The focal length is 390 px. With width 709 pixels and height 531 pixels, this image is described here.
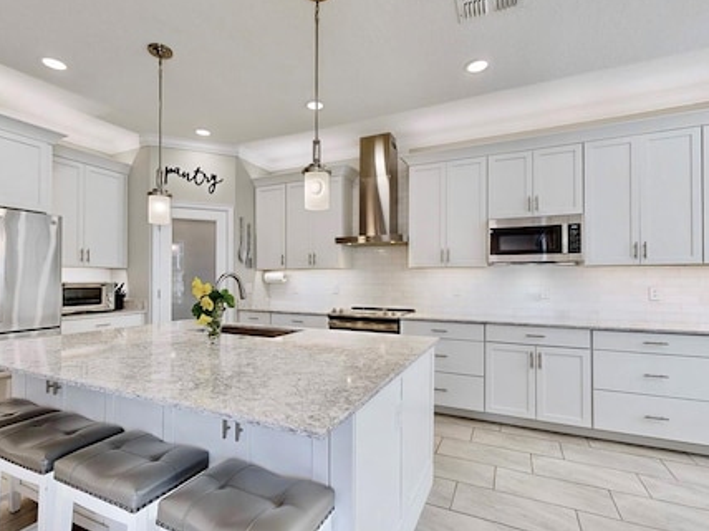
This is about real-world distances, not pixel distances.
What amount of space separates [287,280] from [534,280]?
2885 millimetres

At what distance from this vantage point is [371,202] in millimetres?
4253

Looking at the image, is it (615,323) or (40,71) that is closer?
(40,71)

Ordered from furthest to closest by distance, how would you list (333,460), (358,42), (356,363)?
1. (358,42)
2. (356,363)
3. (333,460)

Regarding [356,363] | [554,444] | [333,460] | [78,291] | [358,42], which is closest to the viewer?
[333,460]

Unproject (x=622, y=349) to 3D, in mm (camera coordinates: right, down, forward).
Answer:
(2057, 657, 3103)

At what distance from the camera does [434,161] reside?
13.2 feet

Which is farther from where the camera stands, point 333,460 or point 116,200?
point 116,200

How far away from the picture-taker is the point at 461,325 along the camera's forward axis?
361cm

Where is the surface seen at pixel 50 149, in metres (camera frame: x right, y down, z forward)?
(-2.60, -0.99, 3.26)

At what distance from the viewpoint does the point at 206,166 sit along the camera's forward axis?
450 cm

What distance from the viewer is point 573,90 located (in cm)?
338

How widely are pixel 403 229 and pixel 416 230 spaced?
1.39ft

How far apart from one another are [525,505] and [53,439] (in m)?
2.38

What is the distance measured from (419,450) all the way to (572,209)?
2.52m

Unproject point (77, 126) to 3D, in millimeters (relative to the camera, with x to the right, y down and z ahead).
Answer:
(-2881, -1438, 3966)

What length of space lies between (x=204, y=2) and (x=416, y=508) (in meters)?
2.91

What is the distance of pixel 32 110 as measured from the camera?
353 centimetres

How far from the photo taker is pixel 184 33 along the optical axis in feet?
7.72

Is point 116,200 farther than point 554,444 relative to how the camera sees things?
Yes

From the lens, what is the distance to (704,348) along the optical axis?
2.89 metres

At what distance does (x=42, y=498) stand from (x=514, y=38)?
3.29 m

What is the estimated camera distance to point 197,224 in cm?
447
